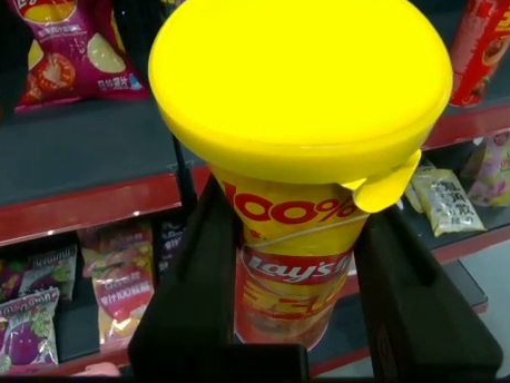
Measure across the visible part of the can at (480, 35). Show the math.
Actual span ≈ 6.6 cm
Edges: (460, 24), (507, 49)
Span in the image = √((507 − 460)² + (49 − 24)²) = 53 px
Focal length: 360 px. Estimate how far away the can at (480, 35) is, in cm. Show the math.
Distance = focal length × actual span / span in the image = 360 × 6.6 / 53 = 44.8 cm
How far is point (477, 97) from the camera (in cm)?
49.4
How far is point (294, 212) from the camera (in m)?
0.080
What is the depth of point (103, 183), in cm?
38.4
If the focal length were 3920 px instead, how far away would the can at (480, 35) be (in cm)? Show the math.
Distance = focal length × actual span / span in the image = 3920 × 6.6 / 53 = 488.2 cm
